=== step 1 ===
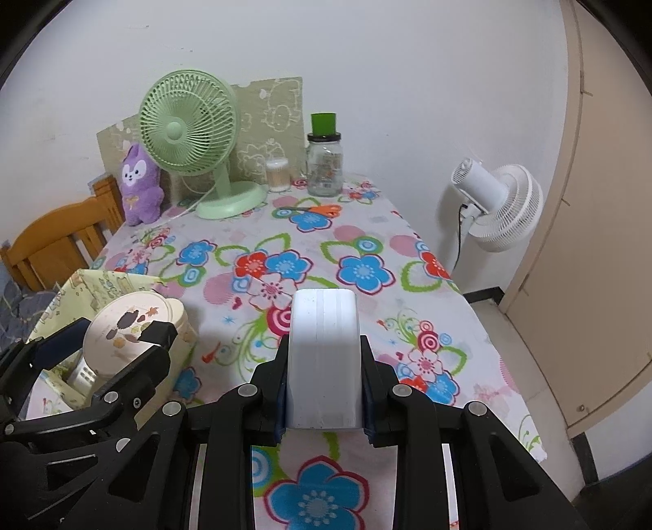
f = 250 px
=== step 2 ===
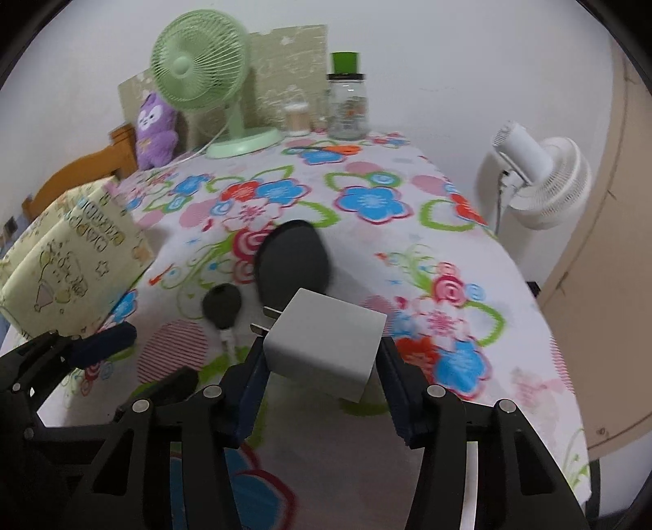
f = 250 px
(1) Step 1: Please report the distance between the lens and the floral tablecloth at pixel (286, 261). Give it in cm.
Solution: 37.2 cm
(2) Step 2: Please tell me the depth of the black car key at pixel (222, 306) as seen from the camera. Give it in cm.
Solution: 16.6 cm
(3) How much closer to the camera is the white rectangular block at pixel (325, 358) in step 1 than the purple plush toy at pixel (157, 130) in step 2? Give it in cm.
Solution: 33.6 cm
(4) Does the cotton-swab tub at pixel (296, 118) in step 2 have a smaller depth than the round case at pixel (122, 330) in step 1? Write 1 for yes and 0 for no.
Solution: 0
